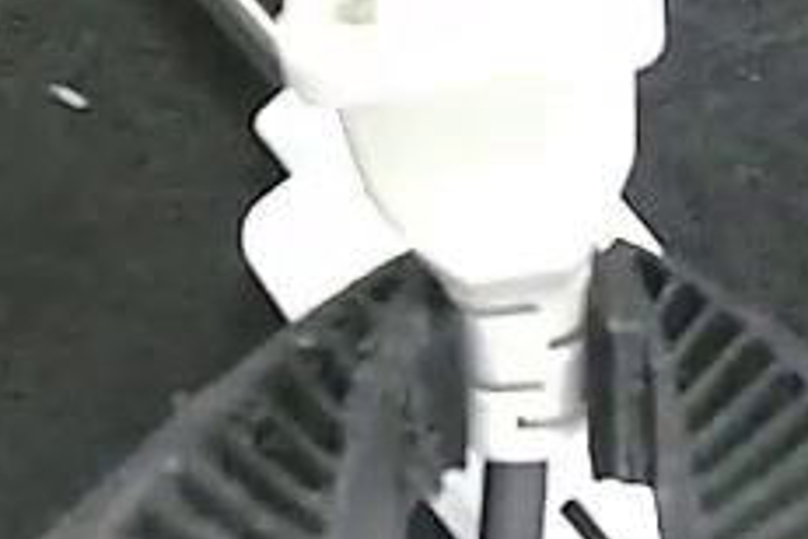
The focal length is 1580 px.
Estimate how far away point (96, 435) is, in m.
0.145
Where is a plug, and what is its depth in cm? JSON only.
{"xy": [473, 64], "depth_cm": 10.2}
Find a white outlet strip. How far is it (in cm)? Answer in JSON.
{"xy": [313, 239], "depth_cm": 14.1}
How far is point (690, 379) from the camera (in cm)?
11.0
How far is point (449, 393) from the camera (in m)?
0.117
